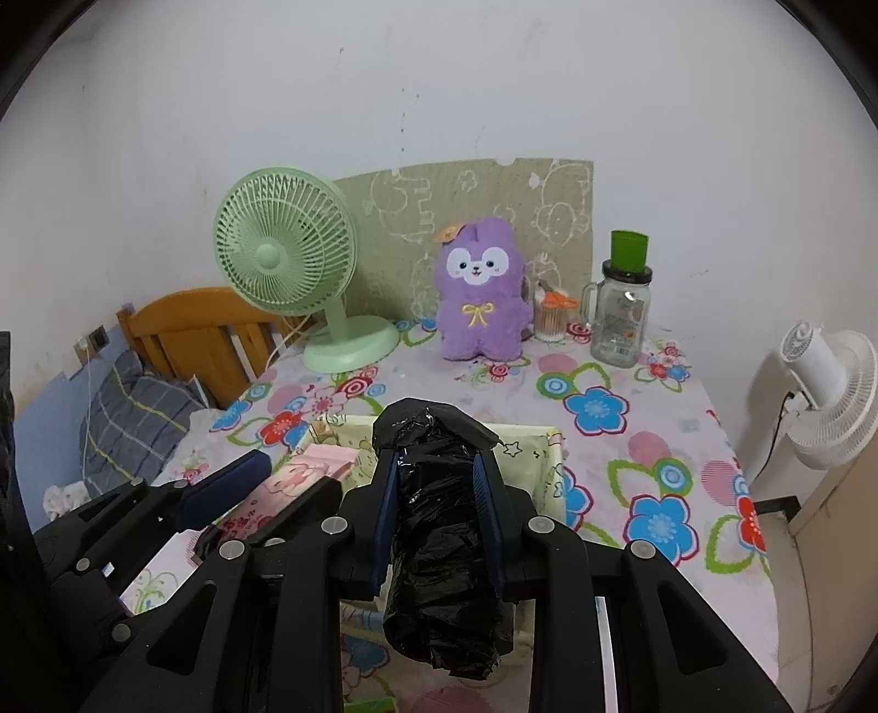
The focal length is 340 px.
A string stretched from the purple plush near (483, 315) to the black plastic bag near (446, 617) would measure 16.4 inches.
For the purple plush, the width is 4.7 inches.
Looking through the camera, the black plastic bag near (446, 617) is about 3.1 inches away.
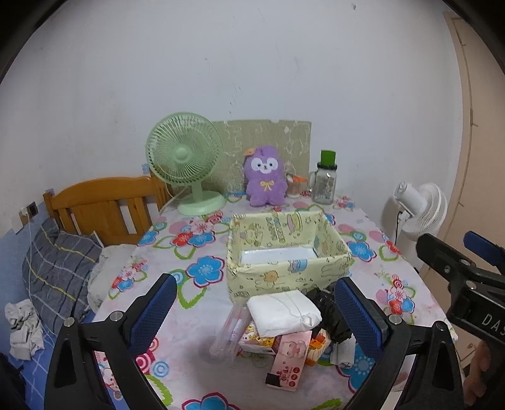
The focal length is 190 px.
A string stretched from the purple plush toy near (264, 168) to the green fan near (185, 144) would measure 10.9 inches.
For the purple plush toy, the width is 5.1 inches.
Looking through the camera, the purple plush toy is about 24.9 inches away.
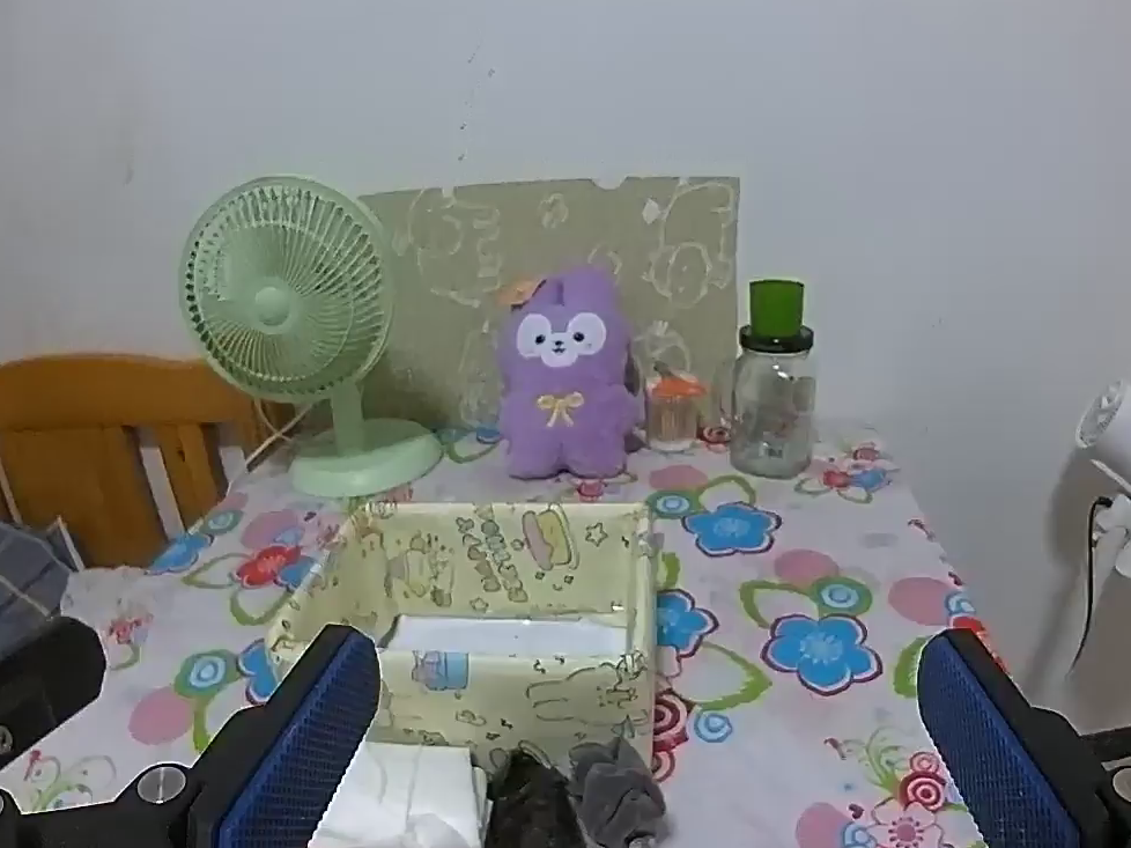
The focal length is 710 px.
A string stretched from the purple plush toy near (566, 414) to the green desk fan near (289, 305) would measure 11.1 inches.
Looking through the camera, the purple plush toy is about 27.0 inches away.
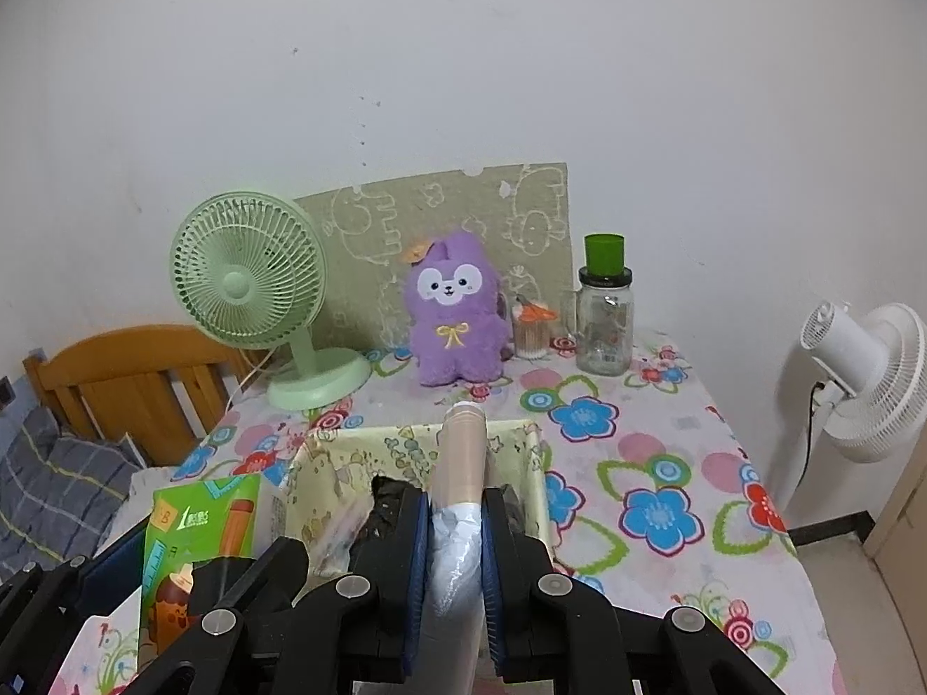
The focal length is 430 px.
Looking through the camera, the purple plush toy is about 22.7 inches away.
